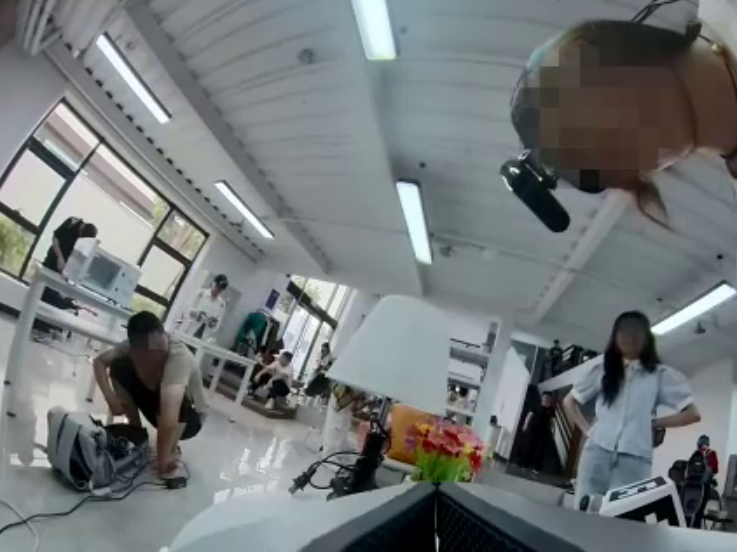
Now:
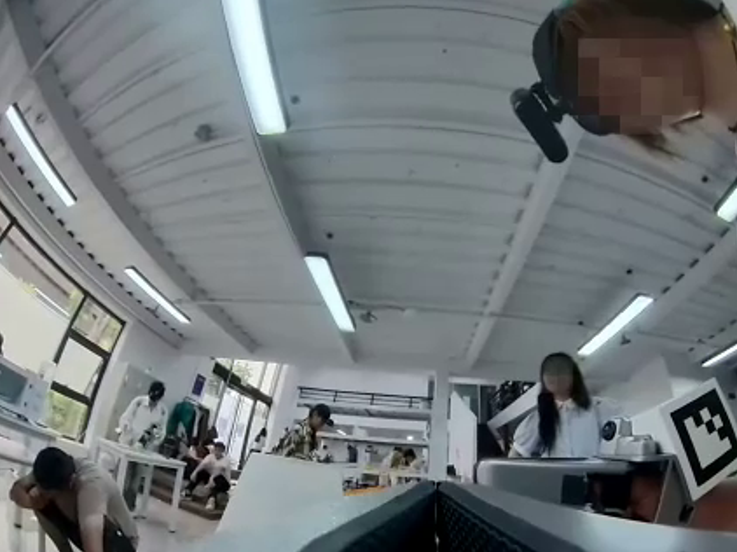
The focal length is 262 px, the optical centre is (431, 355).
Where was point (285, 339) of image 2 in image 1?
[361, 264]
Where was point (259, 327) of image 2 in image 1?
[338, 249]
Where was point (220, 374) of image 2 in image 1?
[293, 292]
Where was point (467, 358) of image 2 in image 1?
[535, 312]
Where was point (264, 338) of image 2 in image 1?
[341, 260]
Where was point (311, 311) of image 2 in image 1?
[393, 239]
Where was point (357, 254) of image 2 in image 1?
[447, 187]
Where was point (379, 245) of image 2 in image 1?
[470, 181]
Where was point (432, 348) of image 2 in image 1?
[502, 295]
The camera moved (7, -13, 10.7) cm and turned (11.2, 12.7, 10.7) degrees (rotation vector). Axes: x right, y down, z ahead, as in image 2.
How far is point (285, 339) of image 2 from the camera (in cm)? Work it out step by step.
In image 1: (361, 264)
Lens distortion: too large to triangulate
Depth by eye ≈ 395.5 cm
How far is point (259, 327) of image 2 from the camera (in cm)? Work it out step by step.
In image 1: (338, 249)
Lens distortion: too large to triangulate
Depth by eye ≈ 365.6 cm
